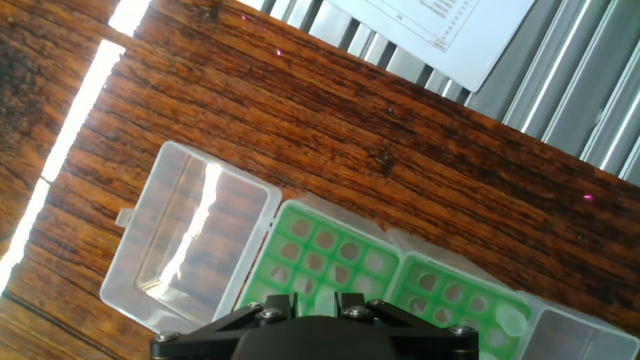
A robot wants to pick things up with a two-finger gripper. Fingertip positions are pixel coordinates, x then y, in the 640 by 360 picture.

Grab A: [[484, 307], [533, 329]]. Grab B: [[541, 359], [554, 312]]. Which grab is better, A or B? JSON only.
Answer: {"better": "A", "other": "misses"}

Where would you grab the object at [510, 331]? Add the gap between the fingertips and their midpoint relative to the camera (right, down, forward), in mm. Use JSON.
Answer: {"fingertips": [[482, 312], [536, 324]], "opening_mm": 34, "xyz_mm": [117, 90, 285]}

